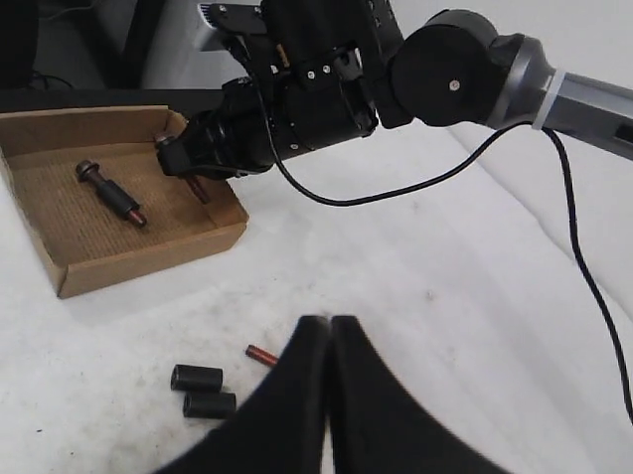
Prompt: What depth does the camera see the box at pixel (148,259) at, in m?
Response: It's 0.378 m away.

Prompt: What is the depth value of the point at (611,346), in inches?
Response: Roughly 25.7 in from the viewpoint.

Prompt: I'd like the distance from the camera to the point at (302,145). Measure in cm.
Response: Looks like 35.1 cm.

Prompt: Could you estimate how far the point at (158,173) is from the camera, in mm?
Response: Somewhere near 472 mm.

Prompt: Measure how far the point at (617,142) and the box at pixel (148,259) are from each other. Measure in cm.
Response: Approximately 32.6 cm.

